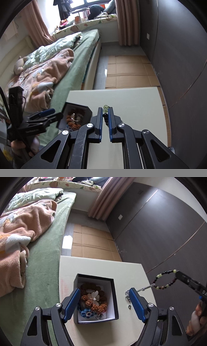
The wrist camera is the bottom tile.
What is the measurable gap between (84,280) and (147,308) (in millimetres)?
164

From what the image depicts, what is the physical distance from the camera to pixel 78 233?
38.67 inches

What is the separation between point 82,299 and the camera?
0.171 meters

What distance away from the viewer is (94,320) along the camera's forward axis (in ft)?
0.548

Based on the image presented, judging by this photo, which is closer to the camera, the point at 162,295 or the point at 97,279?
the point at 97,279

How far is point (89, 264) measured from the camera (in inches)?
10.88

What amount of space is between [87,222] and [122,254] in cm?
85.5

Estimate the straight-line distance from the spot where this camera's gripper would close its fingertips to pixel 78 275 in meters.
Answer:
0.079

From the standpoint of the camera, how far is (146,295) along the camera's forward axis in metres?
0.333

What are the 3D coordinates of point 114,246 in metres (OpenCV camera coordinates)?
(0.167, -0.326, 1.203)

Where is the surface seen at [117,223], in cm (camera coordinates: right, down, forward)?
(22.3, -75.8, 121.7)

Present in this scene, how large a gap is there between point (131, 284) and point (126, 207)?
4.188 feet

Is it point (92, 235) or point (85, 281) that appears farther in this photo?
point (92, 235)

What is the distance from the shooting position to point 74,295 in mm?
92

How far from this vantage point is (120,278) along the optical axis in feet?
1.026

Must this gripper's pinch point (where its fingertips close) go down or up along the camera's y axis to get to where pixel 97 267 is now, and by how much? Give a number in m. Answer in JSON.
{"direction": "up", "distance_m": 0.033}

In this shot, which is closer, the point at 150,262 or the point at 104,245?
the point at 150,262

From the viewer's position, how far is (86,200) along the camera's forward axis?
107.6 cm

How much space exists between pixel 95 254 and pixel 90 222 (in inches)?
30.87

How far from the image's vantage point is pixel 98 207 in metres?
1.128

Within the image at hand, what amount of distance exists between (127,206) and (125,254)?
811mm

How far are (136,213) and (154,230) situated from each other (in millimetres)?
394

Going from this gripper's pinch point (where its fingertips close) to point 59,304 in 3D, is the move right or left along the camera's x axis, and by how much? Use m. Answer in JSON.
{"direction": "left", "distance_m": 0.049}

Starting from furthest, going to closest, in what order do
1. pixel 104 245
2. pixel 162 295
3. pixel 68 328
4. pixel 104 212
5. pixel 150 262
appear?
pixel 104 212 > pixel 104 245 > pixel 150 262 > pixel 162 295 > pixel 68 328

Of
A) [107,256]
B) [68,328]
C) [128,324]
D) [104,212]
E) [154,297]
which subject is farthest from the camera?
[104,212]

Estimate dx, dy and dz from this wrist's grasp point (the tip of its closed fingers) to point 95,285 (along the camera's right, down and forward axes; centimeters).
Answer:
(-2.4, 1.8, 9.5)

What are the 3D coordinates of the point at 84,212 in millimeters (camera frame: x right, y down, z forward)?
(-390, -1100, 1287)
